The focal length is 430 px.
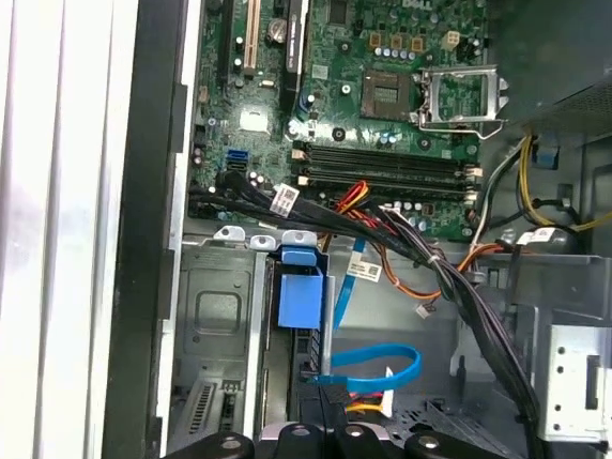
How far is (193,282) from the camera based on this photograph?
0.354 metres

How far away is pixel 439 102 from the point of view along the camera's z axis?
1.229 feet

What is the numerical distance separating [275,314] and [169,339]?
5.2 centimetres

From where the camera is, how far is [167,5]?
19.0cm

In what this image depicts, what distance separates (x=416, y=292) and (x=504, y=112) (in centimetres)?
16.4

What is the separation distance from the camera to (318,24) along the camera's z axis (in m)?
0.366

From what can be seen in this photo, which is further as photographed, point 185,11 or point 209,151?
point 209,151

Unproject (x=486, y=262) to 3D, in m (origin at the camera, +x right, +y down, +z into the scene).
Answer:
(0.146, 0.027, 0.346)

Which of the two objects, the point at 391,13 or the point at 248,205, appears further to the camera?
the point at 391,13

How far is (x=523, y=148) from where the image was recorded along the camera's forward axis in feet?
1.202

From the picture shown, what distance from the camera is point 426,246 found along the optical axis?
301 millimetres

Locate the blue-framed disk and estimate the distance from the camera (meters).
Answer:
(297, 301), 0.210 meters

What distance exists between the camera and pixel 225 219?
0.345m

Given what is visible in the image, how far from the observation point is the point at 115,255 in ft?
0.604

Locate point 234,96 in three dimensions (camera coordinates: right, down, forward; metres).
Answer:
(-0.059, -0.109, 0.351)

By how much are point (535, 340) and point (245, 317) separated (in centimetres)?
21.7

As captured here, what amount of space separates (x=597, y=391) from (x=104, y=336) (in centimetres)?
25.0

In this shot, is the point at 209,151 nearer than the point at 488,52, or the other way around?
the point at 209,151

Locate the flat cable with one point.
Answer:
(385, 383)
